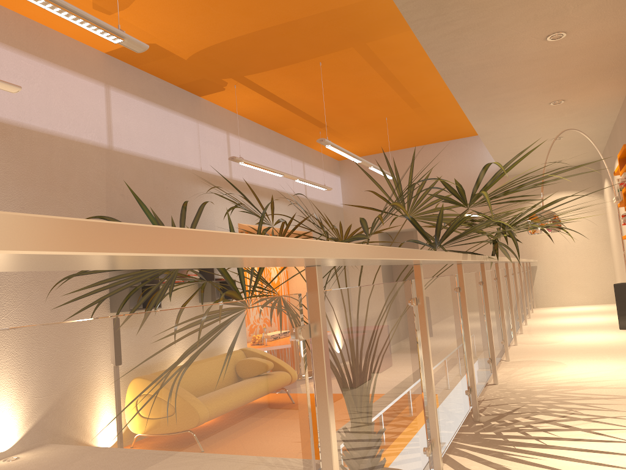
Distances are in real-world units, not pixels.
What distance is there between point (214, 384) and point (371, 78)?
691cm

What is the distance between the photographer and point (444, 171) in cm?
1116

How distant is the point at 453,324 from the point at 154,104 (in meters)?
5.00

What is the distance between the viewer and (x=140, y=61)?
20.2ft

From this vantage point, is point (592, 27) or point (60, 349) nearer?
point (60, 349)

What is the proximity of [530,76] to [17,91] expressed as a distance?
14.6 ft

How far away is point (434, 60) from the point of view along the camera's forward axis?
457 centimetres

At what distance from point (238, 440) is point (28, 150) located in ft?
15.6

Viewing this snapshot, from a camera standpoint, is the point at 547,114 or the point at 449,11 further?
the point at 547,114

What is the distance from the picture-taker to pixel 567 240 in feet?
33.3

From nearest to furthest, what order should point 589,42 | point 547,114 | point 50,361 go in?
1. point 50,361
2. point 589,42
3. point 547,114

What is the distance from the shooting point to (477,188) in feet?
8.33

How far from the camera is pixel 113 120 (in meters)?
5.89

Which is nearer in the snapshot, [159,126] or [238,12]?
[238,12]

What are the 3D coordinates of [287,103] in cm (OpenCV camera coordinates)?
(-38, -194, 803)

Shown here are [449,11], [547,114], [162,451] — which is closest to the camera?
[162,451]

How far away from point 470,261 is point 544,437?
0.91 metres

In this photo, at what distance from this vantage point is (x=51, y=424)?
1.97 feet

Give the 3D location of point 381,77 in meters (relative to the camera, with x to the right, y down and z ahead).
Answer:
(0.92, -2.12, 7.30)

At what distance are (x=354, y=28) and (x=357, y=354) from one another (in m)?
5.02

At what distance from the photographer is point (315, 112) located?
855 cm

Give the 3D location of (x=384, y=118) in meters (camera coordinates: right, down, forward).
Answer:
(1.22, -1.98, 9.20)

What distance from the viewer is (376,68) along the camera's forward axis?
6986 mm
